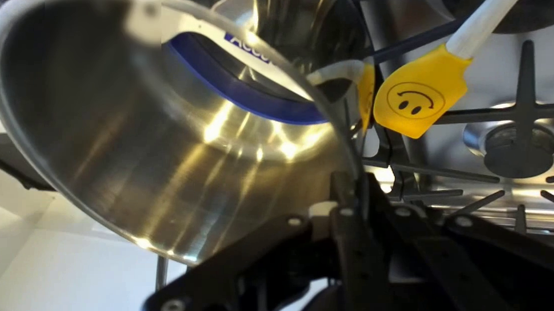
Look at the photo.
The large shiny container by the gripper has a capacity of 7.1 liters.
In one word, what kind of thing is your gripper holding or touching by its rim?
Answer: Container
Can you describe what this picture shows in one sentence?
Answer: A black gripper is at the rim of a large shiny metal container above a gas stove, with a yellow smiley-face spatula nearby.
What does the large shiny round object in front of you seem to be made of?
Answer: Shiny silver metal
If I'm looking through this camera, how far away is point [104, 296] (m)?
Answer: approx. 0.884 m
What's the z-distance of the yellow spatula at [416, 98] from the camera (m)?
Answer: approx. 0.309 m
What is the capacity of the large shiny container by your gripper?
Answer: 7.1 liters
